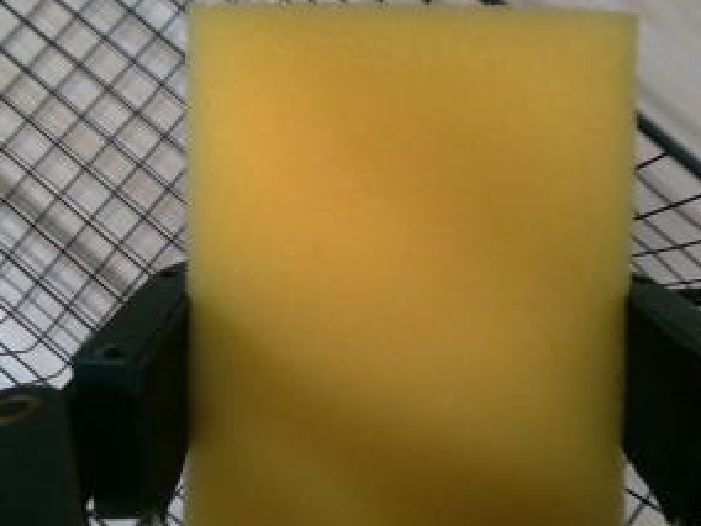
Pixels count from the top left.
Prompt: Please tell me whether the spot at pixel (146, 166) or the spot at pixel (302, 233) is farther from the camera.
Response: The spot at pixel (146, 166)

Prompt: Please tell me whether the spot at pixel (95, 384) or the spot at pixel (119, 82) is farther from the camera.
Response: The spot at pixel (119, 82)

Prompt: Please tell me whether the spot at pixel (107, 75) or the spot at pixel (682, 354) is farther from the camera.
Response: The spot at pixel (107, 75)

Prompt: Say the depth of the spot at pixel (248, 253). Give it in centimeters.
Response: 7.8 cm

